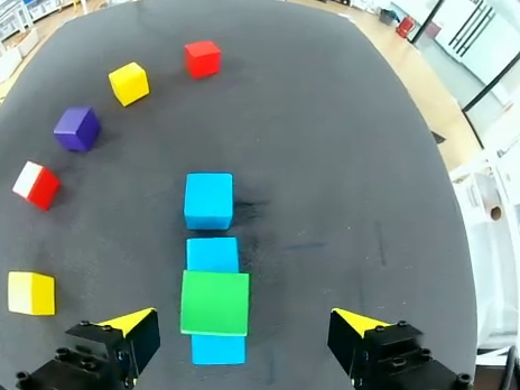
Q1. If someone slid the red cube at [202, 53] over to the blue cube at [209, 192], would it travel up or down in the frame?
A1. Down

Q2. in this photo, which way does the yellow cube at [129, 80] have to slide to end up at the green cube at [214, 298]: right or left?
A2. Right

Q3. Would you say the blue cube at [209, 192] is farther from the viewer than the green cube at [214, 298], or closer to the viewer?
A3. Farther

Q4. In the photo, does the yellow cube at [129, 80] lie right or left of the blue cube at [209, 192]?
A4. Left

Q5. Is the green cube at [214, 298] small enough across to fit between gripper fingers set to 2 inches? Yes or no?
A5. Yes

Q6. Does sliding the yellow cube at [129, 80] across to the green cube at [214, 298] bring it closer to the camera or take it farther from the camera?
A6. Closer

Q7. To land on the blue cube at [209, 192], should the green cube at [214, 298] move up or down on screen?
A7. Up

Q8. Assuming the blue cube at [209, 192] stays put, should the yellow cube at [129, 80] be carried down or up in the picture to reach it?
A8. Down

